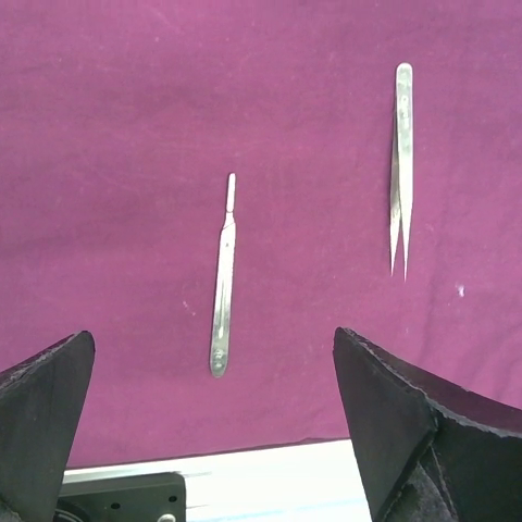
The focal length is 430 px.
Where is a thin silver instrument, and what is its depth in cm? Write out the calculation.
Pixel: (226, 247)
Edge pixels: (217, 376), (230, 173)
Size in the image = sqrt((230 - 217)^2 + (376 - 173)^2) = 203 px
Real size ≈ 13.6 cm
Depth = focal length * real size / size in the image = 430 * 13.6 / 203 = 28.8 cm
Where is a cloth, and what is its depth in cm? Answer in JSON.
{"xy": [82, 129], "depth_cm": 22.7}
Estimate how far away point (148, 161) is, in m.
0.24
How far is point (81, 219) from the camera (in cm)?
24.1
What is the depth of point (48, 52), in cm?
21.2
